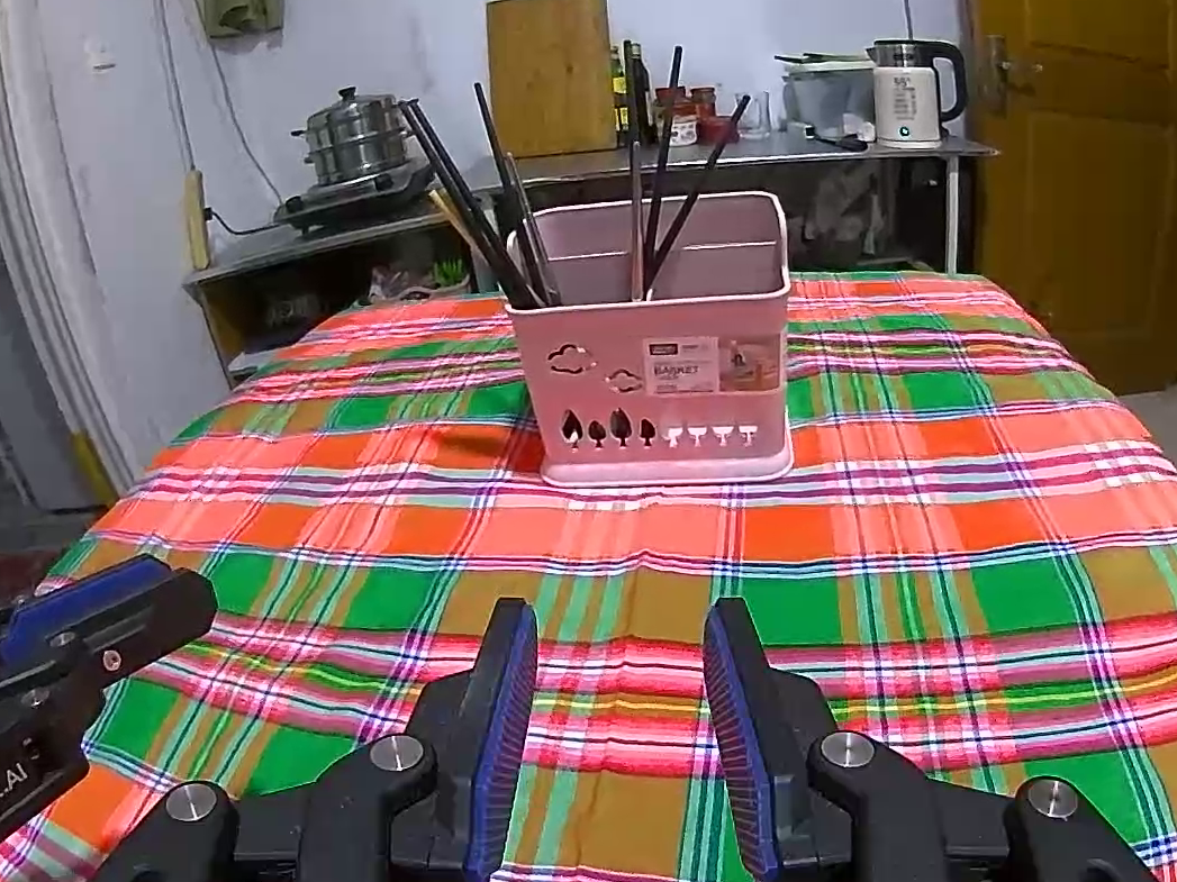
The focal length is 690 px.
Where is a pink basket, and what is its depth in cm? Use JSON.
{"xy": [672, 385], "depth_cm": 36.7}
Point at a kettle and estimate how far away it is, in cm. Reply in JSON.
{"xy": [910, 116], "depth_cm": 123.7}
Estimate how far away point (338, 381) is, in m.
0.574
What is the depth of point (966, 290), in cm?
61.2
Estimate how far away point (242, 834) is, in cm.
6.5
